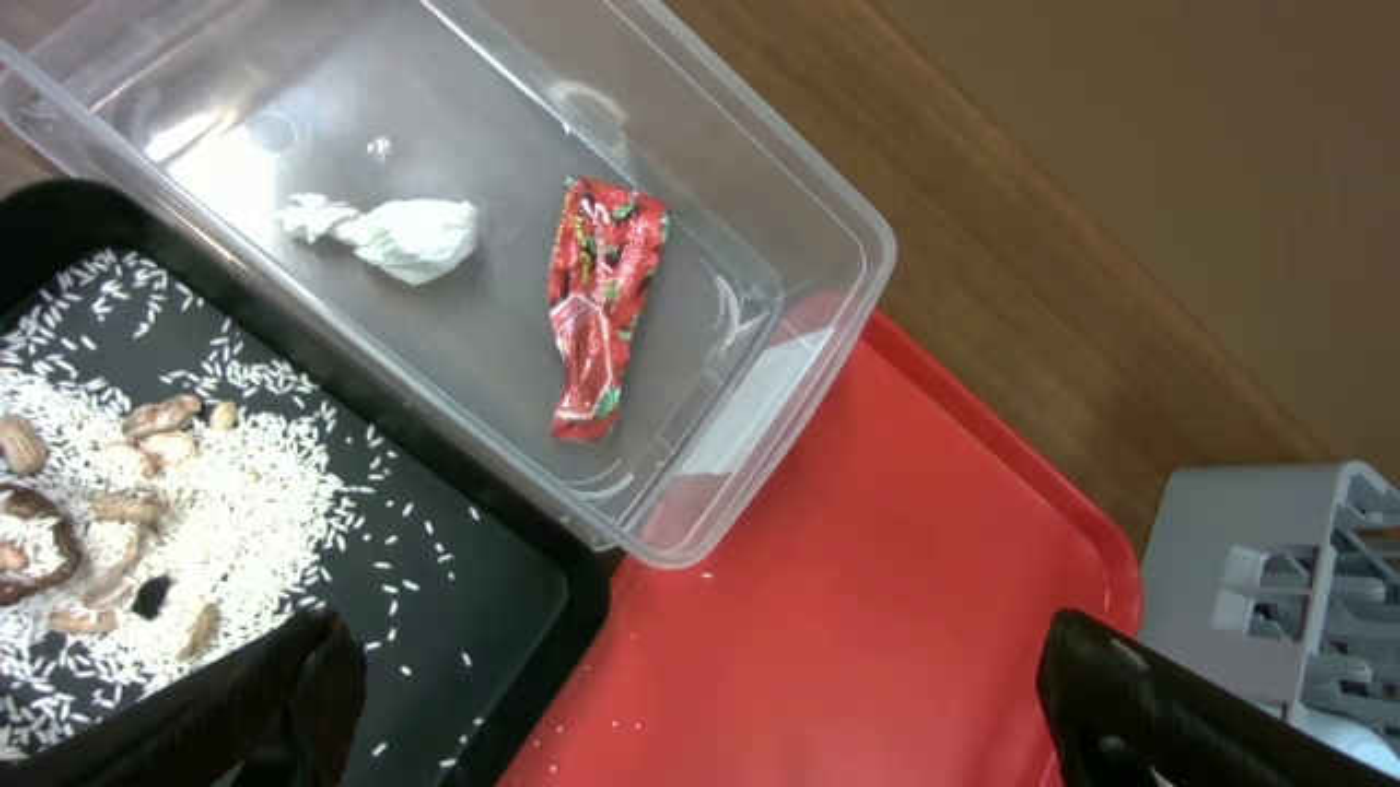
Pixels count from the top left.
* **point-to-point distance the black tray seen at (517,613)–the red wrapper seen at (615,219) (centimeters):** 20
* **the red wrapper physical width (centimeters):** 4
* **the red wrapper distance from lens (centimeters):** 36
